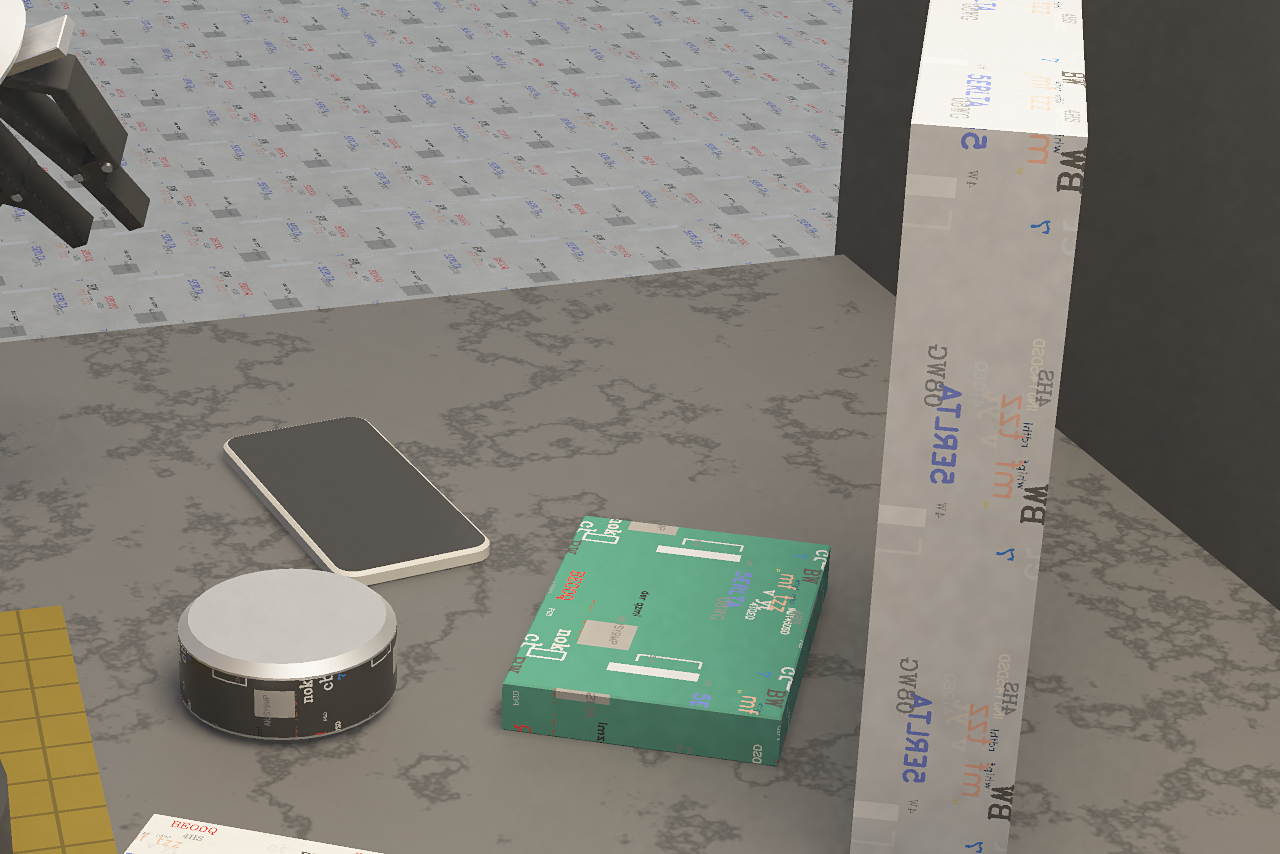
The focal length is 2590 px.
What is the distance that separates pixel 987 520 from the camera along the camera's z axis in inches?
33.72

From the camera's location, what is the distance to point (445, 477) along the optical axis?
3.967 feet

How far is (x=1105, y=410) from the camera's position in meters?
1.238

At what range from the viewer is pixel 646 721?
0.992 m

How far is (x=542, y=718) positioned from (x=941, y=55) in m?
0.304

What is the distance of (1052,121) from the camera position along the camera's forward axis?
0.809 meters

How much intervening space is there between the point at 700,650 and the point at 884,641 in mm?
157

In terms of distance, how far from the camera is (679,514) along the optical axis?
3.881 feet

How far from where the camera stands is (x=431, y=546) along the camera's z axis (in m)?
1.127

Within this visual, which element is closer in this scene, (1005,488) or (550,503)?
(1005,488)

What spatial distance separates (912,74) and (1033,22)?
0.477 meters

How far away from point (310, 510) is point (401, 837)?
0.826ft

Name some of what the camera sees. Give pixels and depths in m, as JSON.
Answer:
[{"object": "can", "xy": [287, 655], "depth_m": 0.983}]

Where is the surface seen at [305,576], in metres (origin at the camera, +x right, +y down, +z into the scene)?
(-0.135, 0.060, 1.041)

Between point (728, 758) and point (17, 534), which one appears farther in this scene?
point (17, 534)

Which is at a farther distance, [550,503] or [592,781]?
[550,503]

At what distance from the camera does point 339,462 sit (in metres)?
1.200

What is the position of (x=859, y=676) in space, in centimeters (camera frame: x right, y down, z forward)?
(8.9, 10.2, 105.5)
